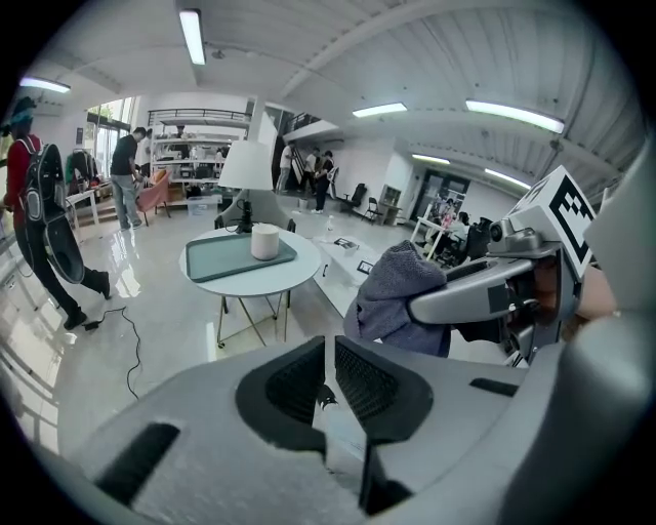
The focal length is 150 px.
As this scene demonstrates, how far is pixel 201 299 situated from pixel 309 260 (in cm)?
104.1

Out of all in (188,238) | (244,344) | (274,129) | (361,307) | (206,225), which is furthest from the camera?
(274,129)

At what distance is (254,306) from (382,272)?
1.164 m

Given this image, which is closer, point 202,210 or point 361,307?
point 361,307

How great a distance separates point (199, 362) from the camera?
2.064 ft

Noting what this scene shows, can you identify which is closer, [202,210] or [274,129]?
[202,210]

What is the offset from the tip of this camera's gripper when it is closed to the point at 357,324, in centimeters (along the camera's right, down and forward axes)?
(2.1, 0.9, 3.5)

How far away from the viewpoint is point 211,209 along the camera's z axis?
2695mm

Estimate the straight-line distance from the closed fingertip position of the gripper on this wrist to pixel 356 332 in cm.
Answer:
4.6

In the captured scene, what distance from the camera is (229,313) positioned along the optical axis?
0.954 meters

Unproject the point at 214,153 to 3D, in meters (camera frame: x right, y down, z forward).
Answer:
(-2.340, -2.243, 2.392)

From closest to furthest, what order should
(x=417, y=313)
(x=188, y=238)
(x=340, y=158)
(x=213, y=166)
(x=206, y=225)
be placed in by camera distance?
1. (x=417, y=313)
2. (x=188, y=238)
3. (x=206, y=225)
4. (x=213, y=166)
5. (x=340, y=158)

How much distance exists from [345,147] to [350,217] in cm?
274.7

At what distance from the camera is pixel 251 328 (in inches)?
36.09

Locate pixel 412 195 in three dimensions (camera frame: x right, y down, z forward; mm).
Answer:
(3063, -2396, 4960)

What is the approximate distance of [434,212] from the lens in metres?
2.642

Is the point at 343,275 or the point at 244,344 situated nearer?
the point at 244,344

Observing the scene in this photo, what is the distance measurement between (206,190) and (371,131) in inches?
183.05

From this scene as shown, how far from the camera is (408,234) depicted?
4573mm

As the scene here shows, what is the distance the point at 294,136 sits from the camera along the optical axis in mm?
4747

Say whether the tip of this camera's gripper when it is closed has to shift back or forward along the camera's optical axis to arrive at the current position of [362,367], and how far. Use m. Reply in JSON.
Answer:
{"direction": "back", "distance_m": 0.032}

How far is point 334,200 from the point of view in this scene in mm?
5024

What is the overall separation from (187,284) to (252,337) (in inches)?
31.13

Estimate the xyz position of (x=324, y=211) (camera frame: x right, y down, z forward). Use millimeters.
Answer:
(-103, -1479, 4481)

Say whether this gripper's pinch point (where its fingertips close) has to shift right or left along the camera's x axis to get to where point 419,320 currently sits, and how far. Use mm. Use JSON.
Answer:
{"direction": "right", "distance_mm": 66}

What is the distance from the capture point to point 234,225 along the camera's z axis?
988 mm

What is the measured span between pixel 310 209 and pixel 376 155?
2.681m
